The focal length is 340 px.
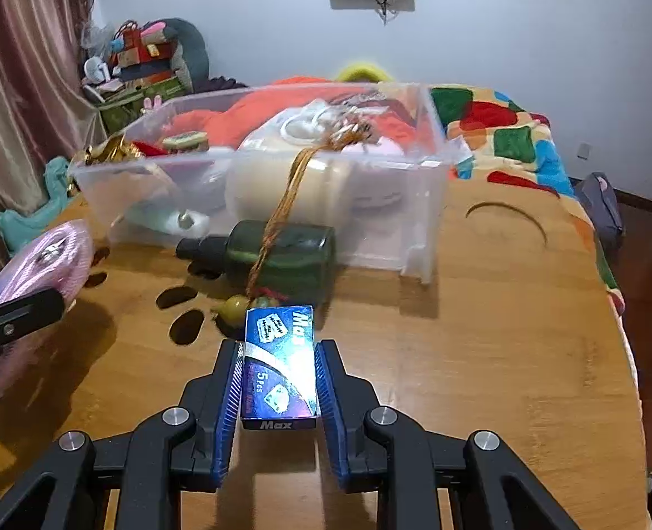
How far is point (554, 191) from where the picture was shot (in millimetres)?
538

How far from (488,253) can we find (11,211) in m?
1.897

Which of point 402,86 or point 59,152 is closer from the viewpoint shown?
point 402,86

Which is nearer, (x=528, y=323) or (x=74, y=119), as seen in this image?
(x=528, y=323)

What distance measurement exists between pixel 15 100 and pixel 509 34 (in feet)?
8.410

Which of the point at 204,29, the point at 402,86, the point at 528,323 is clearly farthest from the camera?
the point at 204,29

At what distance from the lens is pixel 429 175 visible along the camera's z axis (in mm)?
153

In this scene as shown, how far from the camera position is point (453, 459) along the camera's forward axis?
6.5 cm

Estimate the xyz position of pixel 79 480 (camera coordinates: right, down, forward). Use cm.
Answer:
(-4.6, 4.3, 4.4)

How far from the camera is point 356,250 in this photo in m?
0.202

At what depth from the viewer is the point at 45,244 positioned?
146 millimetres

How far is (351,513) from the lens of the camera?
109 millimetres

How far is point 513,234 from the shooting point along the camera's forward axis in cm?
23.2

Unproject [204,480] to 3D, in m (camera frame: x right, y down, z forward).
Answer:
(-0.024, 0.045, 0.058)

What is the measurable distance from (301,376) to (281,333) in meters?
0.019

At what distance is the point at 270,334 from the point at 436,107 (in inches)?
36.19

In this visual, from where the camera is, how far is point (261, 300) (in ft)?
0.555

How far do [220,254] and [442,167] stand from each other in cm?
12.4

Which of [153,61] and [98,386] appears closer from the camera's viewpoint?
[98,386]

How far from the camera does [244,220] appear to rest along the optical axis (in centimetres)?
19.0

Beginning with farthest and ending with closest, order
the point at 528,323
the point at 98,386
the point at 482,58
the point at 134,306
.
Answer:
the point at 482,58 → the point at 134,306 → the point at 528,323 → the point at 98,386

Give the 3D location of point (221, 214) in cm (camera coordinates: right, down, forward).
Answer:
(-6.4, -3.1, 20.2)

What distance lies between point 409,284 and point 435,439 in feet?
0.438
